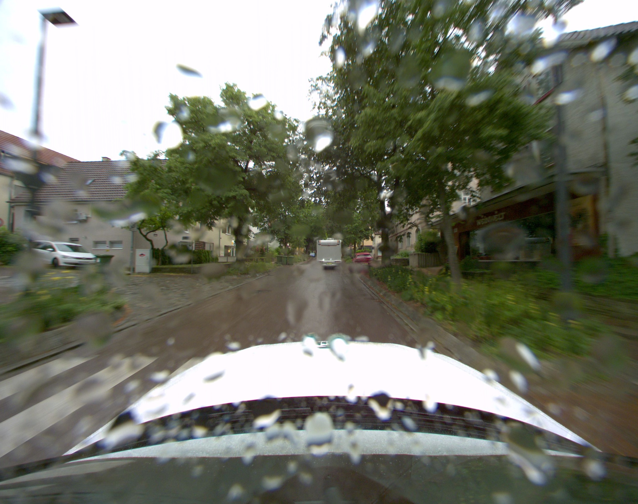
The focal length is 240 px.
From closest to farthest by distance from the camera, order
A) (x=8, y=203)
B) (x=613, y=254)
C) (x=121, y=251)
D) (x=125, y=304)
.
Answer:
(x=125, y=304) → (x=613, y=254) → (x=121, y=251) → (x=8, y=203)

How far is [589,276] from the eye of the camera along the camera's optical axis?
6.18 metres

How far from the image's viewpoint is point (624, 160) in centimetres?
736

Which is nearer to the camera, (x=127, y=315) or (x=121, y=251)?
(x=127, y=315)

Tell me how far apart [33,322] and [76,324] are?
0.59 meters

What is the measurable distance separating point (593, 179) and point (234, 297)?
12315mm

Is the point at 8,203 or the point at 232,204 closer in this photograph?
the point at 232,204

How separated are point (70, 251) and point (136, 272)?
7007 millimetres

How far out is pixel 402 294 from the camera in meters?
6.93

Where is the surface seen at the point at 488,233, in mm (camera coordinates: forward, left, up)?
(15964, -11012, 1149)

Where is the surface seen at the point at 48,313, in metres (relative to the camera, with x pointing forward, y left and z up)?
(4.00, 4.61, -1.03)

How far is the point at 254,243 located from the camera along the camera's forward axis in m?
43.0

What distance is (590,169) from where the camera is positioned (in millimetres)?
7605

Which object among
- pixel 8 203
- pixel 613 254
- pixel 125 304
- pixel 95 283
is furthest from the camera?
pixel 8 203

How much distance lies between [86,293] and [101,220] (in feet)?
55.0

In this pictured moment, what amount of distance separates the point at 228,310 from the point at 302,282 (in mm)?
5696

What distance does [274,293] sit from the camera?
29.3ft

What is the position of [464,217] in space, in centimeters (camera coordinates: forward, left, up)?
(1441, -850, 197)

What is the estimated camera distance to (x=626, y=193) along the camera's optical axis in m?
7.32

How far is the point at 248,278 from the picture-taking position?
14.0m

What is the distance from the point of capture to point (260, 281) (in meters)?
12.9

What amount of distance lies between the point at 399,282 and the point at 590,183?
6.83 metres

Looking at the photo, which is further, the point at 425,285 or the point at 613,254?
the point at 613,254
